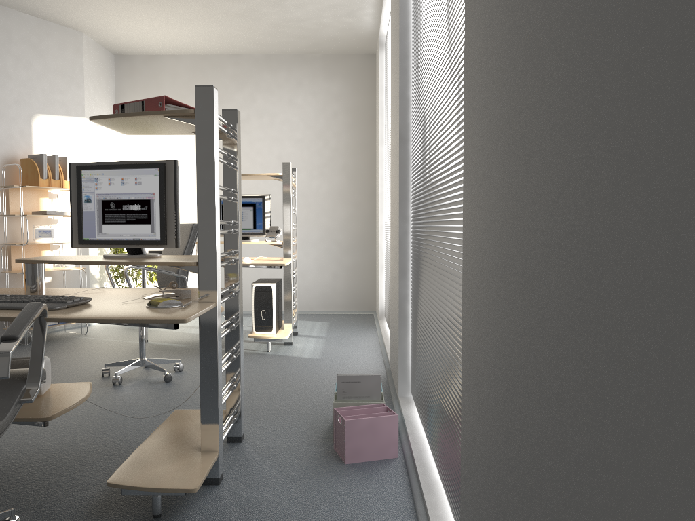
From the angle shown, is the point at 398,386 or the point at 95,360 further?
the point at 95,360

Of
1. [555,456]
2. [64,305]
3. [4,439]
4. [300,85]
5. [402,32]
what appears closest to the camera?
[555,456]

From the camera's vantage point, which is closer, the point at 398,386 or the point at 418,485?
the point at 418,485

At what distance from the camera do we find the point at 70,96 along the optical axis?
599 centimetres

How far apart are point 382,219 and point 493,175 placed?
5.10 m

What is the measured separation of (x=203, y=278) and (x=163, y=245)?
362mm

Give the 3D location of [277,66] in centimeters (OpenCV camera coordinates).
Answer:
(-80, -222, 689)

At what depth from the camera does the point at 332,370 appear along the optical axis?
427 centimetres

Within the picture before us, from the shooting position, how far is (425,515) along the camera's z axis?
6.81 feet

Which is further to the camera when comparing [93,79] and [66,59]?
[93,79]

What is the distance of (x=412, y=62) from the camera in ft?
10.9

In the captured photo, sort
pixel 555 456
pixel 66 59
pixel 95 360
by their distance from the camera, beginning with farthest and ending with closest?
pixel 66 59
pixel 95 360
pixel 555 456

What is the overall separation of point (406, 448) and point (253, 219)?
3.12 meters

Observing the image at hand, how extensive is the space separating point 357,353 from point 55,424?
234 centimetres

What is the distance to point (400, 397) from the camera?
3.43 meters

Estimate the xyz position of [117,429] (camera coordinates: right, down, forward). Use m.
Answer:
(-1.16, 0.86, 3.04)

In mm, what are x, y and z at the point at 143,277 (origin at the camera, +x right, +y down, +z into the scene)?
(-1796, 152, 5300)

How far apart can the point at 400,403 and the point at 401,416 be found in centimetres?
17

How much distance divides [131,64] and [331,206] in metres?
2.81

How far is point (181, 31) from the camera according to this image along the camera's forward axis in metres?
6.08

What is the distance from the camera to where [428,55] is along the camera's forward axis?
2.56m

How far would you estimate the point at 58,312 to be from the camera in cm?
207

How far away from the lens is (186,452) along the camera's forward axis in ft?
7.78
